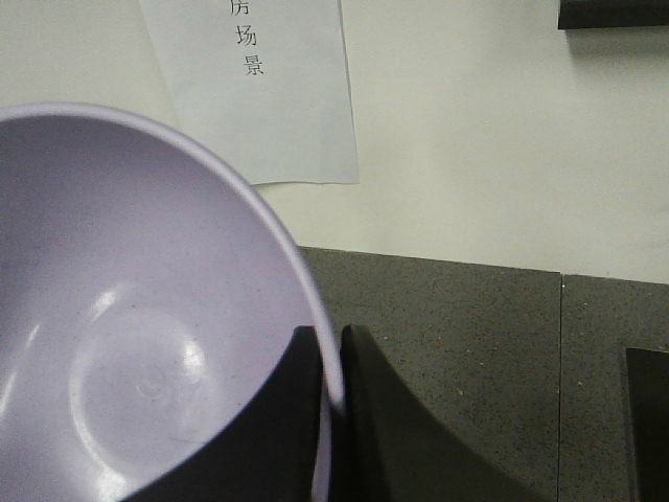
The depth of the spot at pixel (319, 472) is 107 millimetres.
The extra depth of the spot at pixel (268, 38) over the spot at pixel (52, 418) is 396 millimetres.
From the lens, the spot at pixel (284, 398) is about 84 millimetres away.
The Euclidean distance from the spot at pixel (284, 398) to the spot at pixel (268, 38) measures 532 millimetres.
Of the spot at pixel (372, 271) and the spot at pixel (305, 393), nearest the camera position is the spot at pixel (305, 393).
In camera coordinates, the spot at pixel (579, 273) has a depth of 634 millimetres.
